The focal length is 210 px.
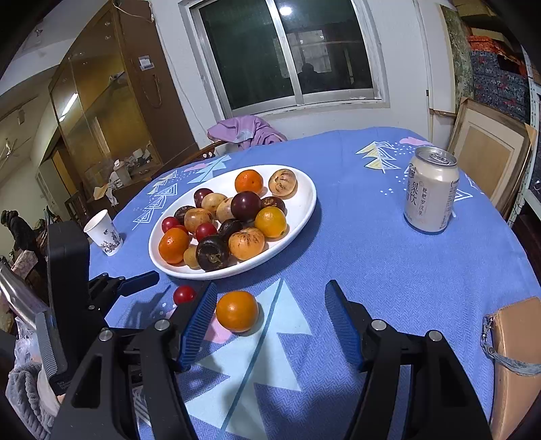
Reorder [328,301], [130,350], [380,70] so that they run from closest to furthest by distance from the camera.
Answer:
[130,350]
[328,301]
[380,70]

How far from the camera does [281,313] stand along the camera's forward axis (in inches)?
7.33

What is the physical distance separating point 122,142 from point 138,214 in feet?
3.803

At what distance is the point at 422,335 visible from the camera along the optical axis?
12.6cm

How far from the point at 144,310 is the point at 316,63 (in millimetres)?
1506

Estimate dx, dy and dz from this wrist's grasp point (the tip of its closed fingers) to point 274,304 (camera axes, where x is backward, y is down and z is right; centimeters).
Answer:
(-6.7, 3.6, 0.2)

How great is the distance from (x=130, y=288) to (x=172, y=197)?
338 mm

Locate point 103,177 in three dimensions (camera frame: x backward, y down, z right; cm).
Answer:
(-140.6, -49.5, -155.6)

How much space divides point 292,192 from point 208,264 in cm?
17.2

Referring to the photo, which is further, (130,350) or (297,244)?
(297,244)

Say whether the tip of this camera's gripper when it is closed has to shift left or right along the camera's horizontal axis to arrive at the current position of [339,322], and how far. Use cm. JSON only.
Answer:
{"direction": "right", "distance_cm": 3.2}

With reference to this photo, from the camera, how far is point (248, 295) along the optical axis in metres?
0.178

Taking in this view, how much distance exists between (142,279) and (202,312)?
164 mm

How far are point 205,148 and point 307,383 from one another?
1.263 m

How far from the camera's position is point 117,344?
2.32 inches

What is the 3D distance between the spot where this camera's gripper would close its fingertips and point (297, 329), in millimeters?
69

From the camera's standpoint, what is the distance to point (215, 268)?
8.71 inches

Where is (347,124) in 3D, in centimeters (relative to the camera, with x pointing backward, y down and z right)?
(-114.9, -67.9, 48.3)

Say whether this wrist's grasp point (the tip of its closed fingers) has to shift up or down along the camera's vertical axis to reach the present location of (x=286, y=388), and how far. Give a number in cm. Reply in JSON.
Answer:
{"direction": "down", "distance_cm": 8.8}

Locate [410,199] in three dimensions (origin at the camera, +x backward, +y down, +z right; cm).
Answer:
(-20.4, -3.7, 16.4)

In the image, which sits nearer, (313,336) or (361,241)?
(313,336)

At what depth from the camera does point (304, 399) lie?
119mm

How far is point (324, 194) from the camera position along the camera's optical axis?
31.5 centimetres

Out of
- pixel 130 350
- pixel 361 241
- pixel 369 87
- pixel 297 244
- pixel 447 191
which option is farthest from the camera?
pixel 369 87

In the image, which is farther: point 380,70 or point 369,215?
point 380,70

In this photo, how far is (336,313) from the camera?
0.097m

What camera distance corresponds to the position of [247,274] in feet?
0.769
